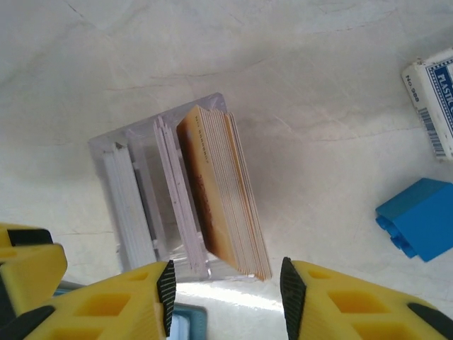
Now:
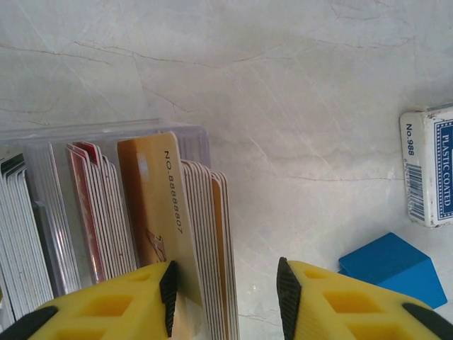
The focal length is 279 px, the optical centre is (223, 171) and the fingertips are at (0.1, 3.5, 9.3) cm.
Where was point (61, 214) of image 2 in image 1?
[147, 172]
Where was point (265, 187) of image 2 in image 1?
[294, 152]
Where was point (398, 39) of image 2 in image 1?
[381, 14]
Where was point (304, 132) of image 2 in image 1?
[318, 103]
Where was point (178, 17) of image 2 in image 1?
[211, 45]
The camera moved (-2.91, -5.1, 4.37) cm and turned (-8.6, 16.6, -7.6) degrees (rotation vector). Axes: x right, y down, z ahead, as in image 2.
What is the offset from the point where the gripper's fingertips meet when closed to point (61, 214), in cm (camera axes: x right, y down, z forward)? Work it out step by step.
Same point in image 1: (147, 172)
Lens distortion: small
With the camera's turn undone = (147, 172) rotated by (8.6, -16.6, 7.6) degrees = (52, 109)
Shift in y = 109 - 214 = -105 px
Pixels from centre = 109 - 171 = -62 px
Depth = (focal length * move down - pixels from centre * move ahead) / shift = (279 * (-5.1) - (-62) * 4.37) / (-105) = (-1422.9 - (-270.94)) / (-105) = -1151.96 / (-105) = 11.0 cm
Right of the camera = (x - centre x) * depth / focal length = (61 - 223) * 11.0 / 279 = -6.4 cm
Down from the camera = (y - centre y) * depth / focal length = (214 - 171) * 11.0 / 279 = 1.7 cm
From the fingertips = (right, down, depth) - fingertips = (-6.4, 1.7, 11.0) - (0.1, 3.5, 9.3) = (-6.5, -1.8, 1.7) cm
Is that point where the fingertips would close? no
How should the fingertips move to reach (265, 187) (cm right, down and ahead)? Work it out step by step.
Same point in image 1: (294, 152)
Lens distortion: small
With the camera's turn undone = (294, 152) rotated by (8.6, -16.6, 7.6) degrees = (217, 115)
Shift in y = 115 - 187 = -72 px
Pixels from centre = 115 - 171 = -56 px
Depth = (focal length * move down - pixels from centre * move ahead) / shift = (279 * (-5.1) - (-56) * 4.37) / (-72) = (-1422.9 - (-244.72)) / (-72) = -1178.18 / (-72) = 16.4 cm
Right of the camera = (x - centre x) * depth / focal length = (265 - 223) * 16.4 / 279 = 2.5 cm
Down from the camera = (y - centre y) * depth / focal length = (187 - 171) * 16.4 / 279 = 0.9 cm
From the fingertips = (right, down, depth) - fingertips = (2.5, 0.9, 16.4) - (0.1, 3.5, 9.3) = (2.4, -2.6, 7.1) cm
Is that point where the fingertips would close? no
